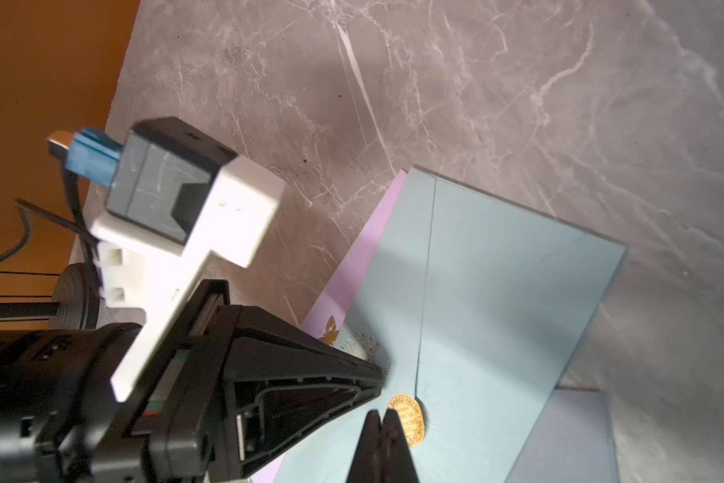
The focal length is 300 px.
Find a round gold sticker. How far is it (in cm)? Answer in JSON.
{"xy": [410, 414], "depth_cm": 16.0}
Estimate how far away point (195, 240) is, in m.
0.10
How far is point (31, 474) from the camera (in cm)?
11.3
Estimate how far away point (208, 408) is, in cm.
10.6
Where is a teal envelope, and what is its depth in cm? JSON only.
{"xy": [486, 281], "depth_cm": 15.2}
